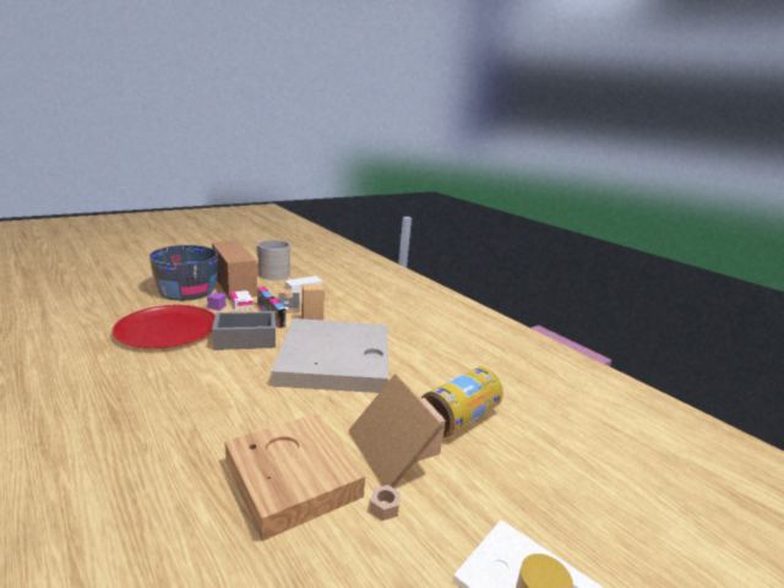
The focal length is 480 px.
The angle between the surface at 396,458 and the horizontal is 50 degrees.
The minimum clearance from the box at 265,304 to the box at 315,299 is 3.3 centimetres.
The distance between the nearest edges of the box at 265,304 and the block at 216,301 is 6.3 centimetres.
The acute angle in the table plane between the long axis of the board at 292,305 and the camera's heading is 13 degrees.
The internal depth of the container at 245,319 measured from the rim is 3.3 centimetres.
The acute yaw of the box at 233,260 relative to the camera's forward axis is 33 degrees.
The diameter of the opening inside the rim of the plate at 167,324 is 17.0 centimetres.
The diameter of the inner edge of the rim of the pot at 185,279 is 13.1 centimetres.
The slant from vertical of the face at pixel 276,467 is 90 degrees.
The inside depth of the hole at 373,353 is 0.9 centimetres.
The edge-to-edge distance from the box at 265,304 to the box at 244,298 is 1.1 centimetres.
